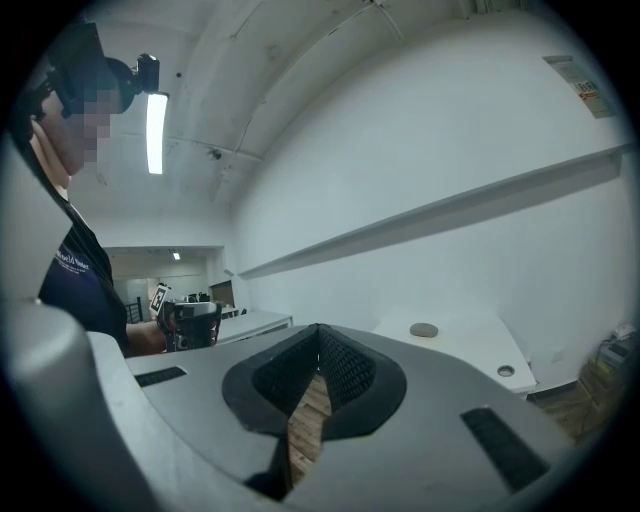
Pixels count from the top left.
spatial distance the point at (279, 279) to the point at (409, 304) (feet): 5.5
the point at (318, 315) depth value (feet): 5.3
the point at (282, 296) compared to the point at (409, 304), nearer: point at (409, 304)
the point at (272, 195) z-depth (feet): 6.2
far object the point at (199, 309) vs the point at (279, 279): point at (279, 279)
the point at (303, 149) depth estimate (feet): 4.7
